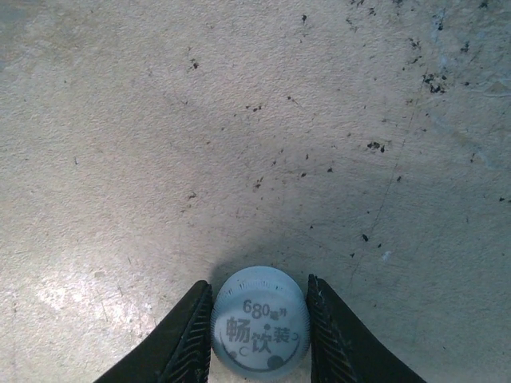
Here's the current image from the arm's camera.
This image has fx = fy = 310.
Estimate the camera's range to the white round plastic screw cap at 260,327.
8.5 cm
